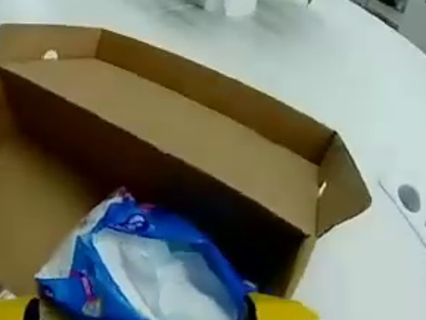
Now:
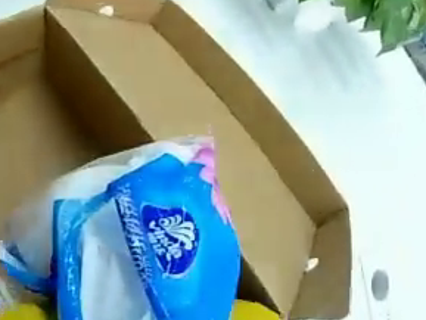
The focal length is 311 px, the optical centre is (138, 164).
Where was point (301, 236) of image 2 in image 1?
[304, 176]
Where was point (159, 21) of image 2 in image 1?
[104, 51]
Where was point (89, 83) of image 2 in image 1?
[52, 110]
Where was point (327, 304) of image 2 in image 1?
[349, 202]
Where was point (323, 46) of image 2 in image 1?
[262, 21]
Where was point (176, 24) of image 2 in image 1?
[117, 47]
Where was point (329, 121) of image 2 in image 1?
[292, 78]
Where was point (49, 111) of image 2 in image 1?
[30, 157]
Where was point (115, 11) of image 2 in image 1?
[59, 53]
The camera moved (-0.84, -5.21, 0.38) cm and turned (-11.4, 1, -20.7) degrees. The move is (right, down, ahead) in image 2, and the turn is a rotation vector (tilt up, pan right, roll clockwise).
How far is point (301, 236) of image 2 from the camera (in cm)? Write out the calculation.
Match in image 1: (304, 176)
Lens distortion: too large to triangulate
Estimated depth ≈ 22.8 cm
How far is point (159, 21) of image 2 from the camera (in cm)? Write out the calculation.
Match in image 1: (104, 51)
Lens distortion: too large to triangulate
Estimated depth ≈ 32.7 cm
